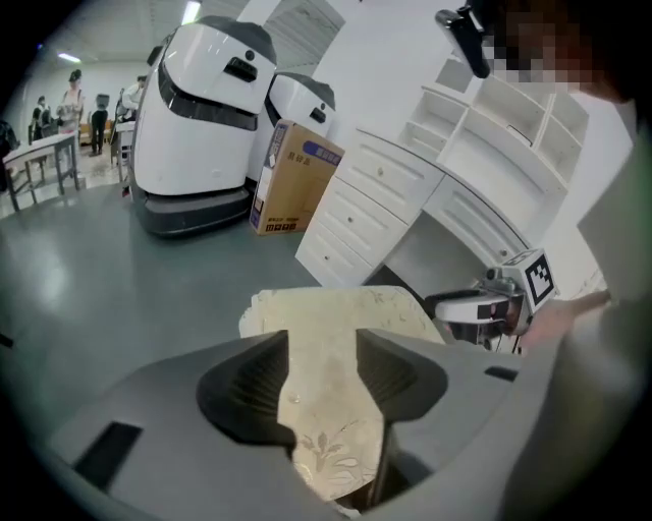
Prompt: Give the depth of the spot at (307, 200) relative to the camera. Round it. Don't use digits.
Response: One hundred one centimetres.

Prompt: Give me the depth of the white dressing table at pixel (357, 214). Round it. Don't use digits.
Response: Sixty-one centimetres.

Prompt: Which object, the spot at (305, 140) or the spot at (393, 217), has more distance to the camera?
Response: The spot at (305, 140).

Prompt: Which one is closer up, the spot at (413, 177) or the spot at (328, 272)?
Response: The spot at (413, 177).

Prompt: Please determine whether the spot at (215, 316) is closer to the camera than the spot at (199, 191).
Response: Yes.

